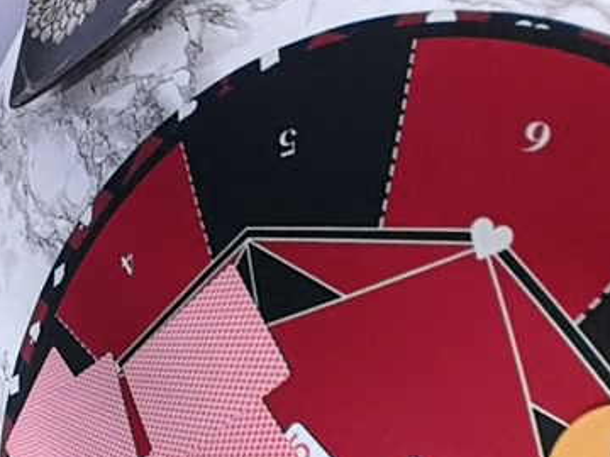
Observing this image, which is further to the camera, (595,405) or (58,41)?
(58,41)

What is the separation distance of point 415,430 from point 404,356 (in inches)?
1.12

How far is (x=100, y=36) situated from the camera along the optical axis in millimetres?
392

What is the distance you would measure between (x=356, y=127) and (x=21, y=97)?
29.3cm

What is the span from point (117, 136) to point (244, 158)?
119 mm

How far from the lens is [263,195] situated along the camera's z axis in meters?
0.274

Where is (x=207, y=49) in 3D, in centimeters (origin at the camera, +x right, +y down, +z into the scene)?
(-5.7, -10.7, 33.5)

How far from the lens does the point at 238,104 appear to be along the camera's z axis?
0.301 metres

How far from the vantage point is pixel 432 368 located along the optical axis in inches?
8.12

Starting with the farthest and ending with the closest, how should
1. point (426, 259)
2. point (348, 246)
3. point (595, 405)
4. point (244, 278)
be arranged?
point (244, 278) → point (348, 246) → point (426, 259) → point (595, 405)

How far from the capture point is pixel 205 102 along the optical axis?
31.7cm

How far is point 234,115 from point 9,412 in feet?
0.814

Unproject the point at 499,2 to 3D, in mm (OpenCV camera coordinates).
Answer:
(86, -100, 236)

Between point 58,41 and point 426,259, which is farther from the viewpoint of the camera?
point 58,41

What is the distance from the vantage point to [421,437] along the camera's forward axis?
200mm

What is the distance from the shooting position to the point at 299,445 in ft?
0.740

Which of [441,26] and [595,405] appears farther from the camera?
[441,26]

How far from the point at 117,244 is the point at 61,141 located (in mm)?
129

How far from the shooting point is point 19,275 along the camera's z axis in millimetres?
386

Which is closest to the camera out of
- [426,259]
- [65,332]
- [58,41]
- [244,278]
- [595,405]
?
[595,405]

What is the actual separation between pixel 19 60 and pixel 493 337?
42.6 centimetres

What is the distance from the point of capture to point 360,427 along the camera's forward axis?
21.4cm

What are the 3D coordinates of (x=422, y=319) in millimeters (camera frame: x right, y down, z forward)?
(44, 34, 214)
